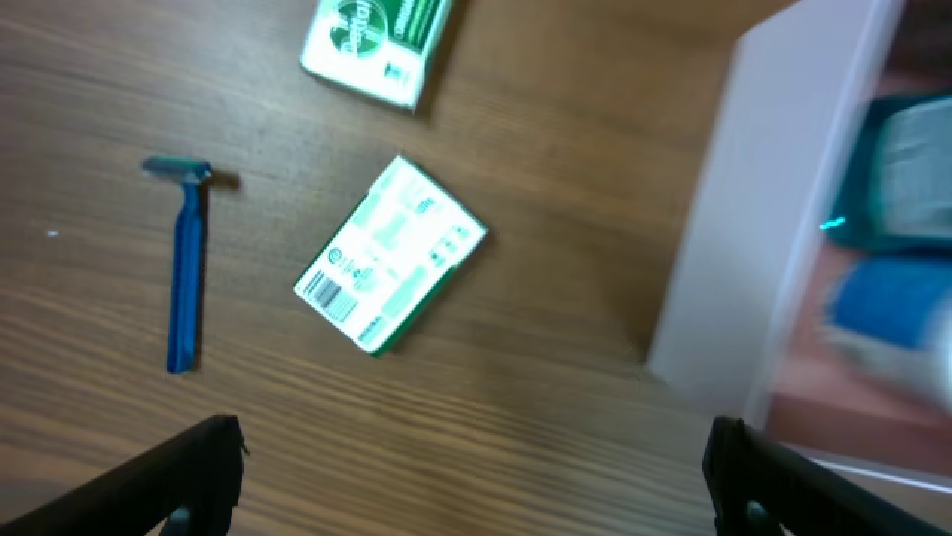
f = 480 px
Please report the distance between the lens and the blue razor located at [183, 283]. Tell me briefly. 251 mm from the camera.
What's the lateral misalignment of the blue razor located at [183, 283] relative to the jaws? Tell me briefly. Around 153 mm to the left.
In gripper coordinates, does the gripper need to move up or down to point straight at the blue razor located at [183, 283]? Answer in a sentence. It's down in the gripper's frame.
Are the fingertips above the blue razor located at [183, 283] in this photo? No.
